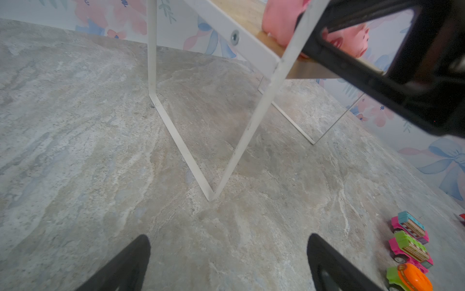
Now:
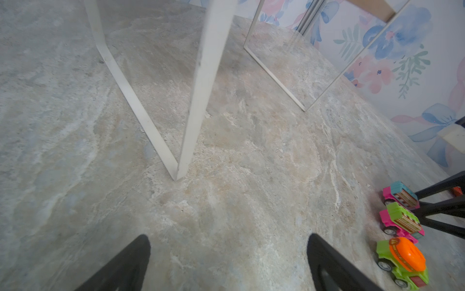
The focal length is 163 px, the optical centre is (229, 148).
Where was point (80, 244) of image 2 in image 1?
hidden
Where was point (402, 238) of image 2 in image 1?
[409, 264]
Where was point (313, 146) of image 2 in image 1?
[322, 175]
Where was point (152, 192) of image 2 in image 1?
[193, 210]
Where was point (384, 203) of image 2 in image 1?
[393, 232]
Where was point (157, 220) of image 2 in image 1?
[197, 232]
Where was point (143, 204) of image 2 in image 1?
[186, 219]
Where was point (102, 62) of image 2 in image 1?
[153, 107]
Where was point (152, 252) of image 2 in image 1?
[195, 257]
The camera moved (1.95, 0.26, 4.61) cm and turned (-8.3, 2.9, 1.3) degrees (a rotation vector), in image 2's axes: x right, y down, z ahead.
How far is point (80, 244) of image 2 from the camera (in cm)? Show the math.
Match in image 1: hidden, so can't triangulate
Depth ≈ 11.2 cm
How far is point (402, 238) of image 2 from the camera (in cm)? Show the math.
Match in image 1: (409, 264)
Lens distortion: small, but non-square pixels can throw off triangulation
Depth ≈ 18.8 cm
